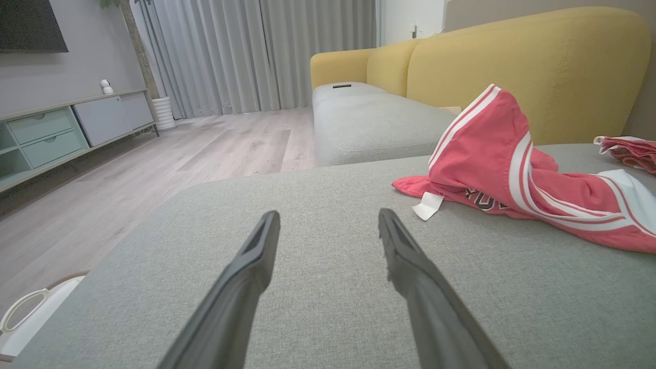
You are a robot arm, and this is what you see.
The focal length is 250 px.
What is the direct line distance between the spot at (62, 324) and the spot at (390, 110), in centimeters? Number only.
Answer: 107.7
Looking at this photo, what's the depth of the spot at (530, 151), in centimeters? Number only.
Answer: 27.5
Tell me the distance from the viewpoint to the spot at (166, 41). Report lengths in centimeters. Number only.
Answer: 333.2
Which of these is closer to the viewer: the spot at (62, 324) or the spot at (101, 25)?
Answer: spot at (62, 324)
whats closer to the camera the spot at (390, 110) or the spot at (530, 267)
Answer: spot at (530, 267)
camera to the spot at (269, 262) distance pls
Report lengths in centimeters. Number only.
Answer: 8.6
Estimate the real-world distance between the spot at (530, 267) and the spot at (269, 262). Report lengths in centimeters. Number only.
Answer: 28.1
